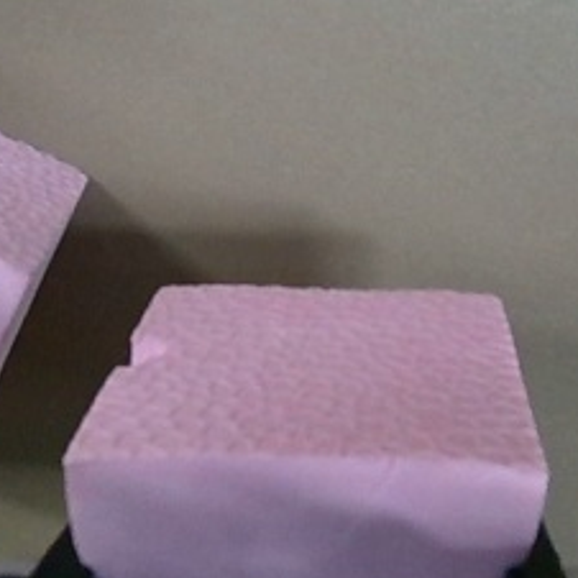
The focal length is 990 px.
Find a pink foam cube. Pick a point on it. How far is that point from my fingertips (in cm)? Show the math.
Where the fingertips would meet: at (316, 546), depth ≈ 16.4 cm
Pink foam cube: at (310, 469), depth ≈ 11.9 cm
Ahead = object depth - fingertip depth = 11.9 - 16.4 = -4.5 cm
Right of the fingertips ≈ 0.2 cm
Down from the fingertips ≈ -2.7 cm
Straight-line distance = √(ahead² + right² + down²) = √((-4.5)² + 0.2² + (-2.7)²) = 5.3 cm
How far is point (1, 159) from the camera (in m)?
0.191
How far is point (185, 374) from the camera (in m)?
0.139
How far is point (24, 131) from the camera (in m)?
0.206
